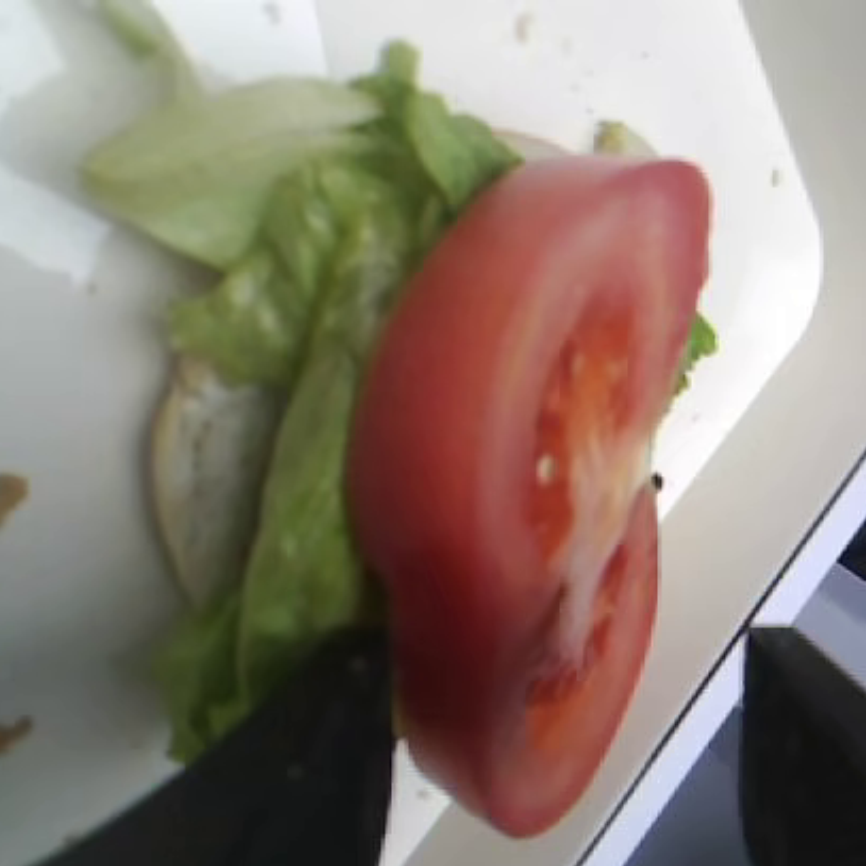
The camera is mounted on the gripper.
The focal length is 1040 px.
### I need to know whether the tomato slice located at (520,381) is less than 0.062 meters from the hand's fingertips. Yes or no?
Yes.

